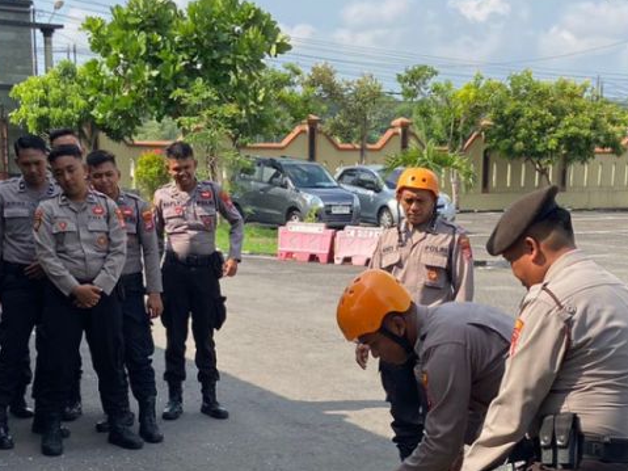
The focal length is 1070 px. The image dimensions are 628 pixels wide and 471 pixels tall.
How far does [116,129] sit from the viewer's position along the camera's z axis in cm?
2346

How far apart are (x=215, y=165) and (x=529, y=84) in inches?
592

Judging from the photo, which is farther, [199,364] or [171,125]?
[171,125]

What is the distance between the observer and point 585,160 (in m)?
34.9

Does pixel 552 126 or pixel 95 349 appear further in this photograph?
pixel 552 126

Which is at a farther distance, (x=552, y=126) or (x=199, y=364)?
(x=552, y=126)

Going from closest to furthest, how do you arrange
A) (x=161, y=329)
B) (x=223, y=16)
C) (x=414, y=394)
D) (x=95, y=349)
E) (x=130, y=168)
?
1. (x=414, y=394)
2. (x=95, y=349)
3. (x=161, y=329)
4. (x=223, y=16)
5. (x=130, y=168)

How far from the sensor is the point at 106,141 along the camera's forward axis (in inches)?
1052

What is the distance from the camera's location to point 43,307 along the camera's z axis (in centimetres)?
690

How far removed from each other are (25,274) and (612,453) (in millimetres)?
4809

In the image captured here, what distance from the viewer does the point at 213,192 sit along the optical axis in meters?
7.95

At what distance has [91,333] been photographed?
6858 millimetres

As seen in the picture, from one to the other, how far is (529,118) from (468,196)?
3.45 metres

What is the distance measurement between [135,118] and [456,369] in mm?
20299

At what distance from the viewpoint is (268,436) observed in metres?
7.07

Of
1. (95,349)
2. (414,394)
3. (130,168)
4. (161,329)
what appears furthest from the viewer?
(130,168)

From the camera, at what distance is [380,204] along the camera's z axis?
2400 cm

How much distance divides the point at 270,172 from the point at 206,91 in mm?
3361

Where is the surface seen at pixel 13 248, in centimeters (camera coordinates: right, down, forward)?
(-195, 9, 710)

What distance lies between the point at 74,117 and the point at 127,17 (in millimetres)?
2492

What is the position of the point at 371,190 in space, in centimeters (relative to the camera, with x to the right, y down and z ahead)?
(136, -102, 2533)

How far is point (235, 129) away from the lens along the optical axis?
870 inches

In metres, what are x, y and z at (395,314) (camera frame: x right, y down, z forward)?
(0.28, 0.27, 3.68)
